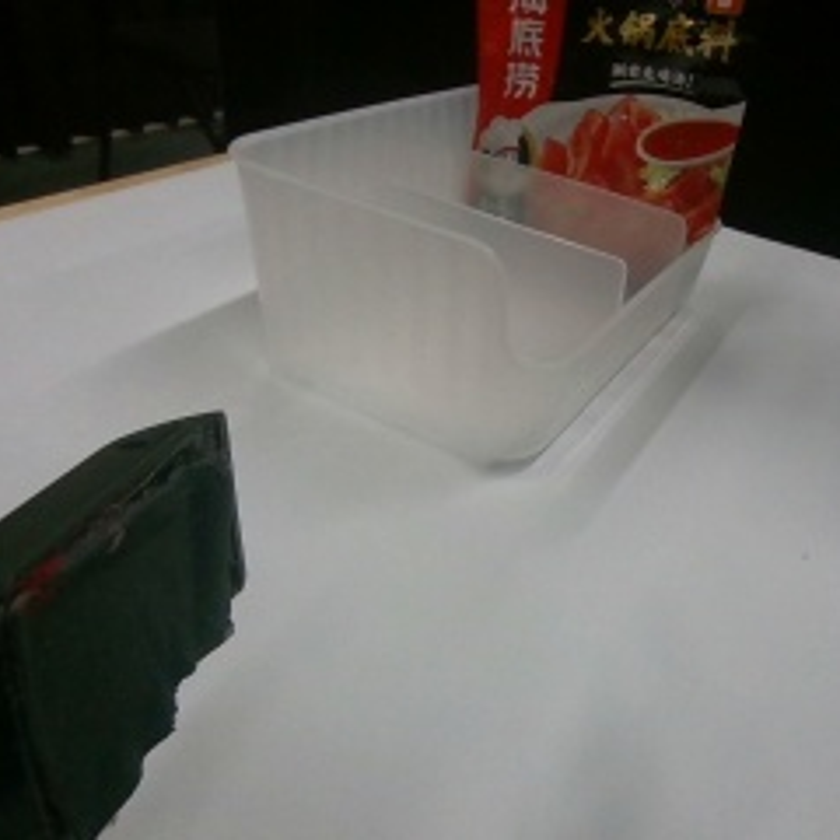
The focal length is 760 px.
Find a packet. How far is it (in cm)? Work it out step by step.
Position in the image: (610, 85)
Endpoints: (482, 108), (741, 122)
Span in the image = √((741 - 482)² + (122 - 108)²) = 259 px
Physical span ≈ 13.3 cm
Depth = focal length · physical span / span in the image = 760 · 13.3 / 259 = 39.0 cm
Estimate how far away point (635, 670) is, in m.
0.223
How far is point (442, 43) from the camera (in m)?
1.404
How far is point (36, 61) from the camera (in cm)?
203.7
